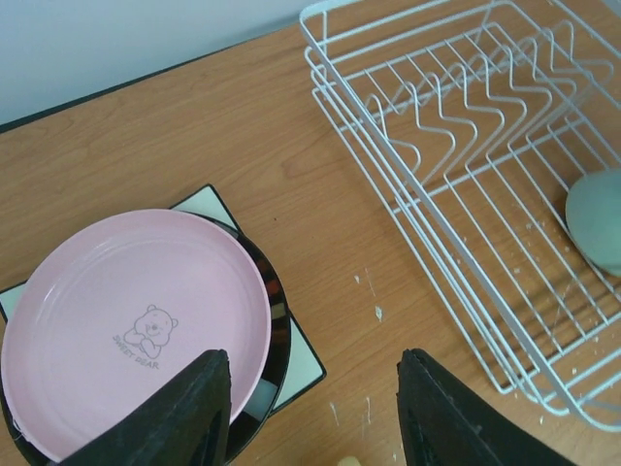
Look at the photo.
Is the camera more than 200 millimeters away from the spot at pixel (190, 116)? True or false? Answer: True
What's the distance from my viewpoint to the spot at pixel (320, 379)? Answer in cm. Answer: 31.2 centimeters
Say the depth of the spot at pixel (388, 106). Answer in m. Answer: 0.459 meters
